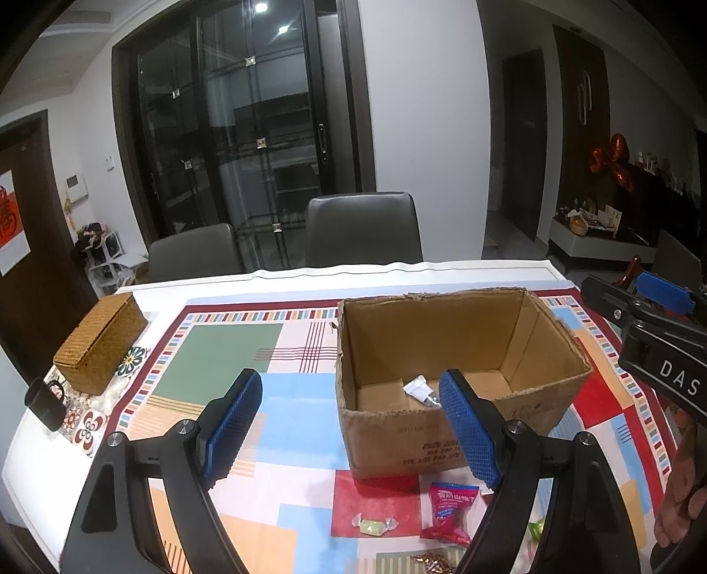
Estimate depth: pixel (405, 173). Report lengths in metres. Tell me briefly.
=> The estimated depth of pixel (405, 173) from the camera is 1.183 metres.
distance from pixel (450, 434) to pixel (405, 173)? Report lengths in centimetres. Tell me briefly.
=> The 3D distance between pixel (450, 434) and pixel (405, 173) comes to 123.6 centimetres.
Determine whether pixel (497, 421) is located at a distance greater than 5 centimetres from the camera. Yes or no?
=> yes
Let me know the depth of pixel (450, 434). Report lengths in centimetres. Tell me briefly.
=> Relative to the camera, pixel (450, 434) sits at a depth of 19.1 centimetres.
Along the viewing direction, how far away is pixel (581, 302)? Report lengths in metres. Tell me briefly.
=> Pixel (581, 302) is at a depth of 0.457 metres.
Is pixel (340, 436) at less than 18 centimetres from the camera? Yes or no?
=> no
